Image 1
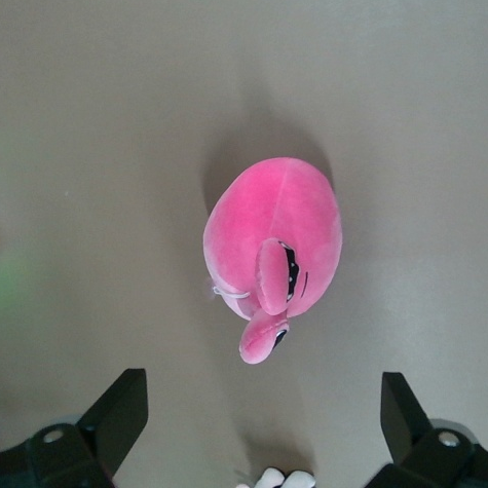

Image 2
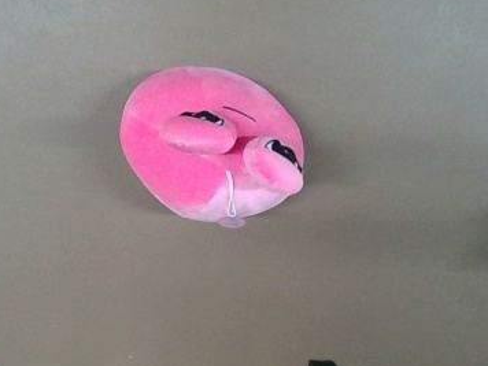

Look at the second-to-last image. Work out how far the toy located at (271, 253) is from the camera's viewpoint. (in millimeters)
334
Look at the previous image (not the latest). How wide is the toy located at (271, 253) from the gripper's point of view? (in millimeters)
166
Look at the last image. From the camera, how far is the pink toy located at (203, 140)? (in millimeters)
418
